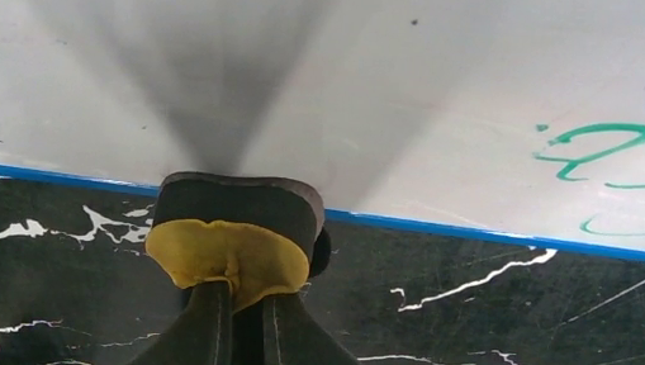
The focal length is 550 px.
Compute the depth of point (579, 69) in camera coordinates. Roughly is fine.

Point (579, 69) sits about 0.11 meters away.

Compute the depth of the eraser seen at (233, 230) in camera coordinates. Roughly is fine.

The eraser seen at (233, 230) sits about 0.11 meters away.

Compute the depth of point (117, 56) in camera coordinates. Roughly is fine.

Point (117, 56) sits about 0.10 meters away.

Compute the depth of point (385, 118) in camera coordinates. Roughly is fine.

Point (385, 118) sits about 0.12 meters away.

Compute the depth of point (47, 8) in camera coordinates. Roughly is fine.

Point (47, 8) sits about 0.10 meters away.

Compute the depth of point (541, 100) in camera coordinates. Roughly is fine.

Point (541, 100) sits about 0.12 meters away.

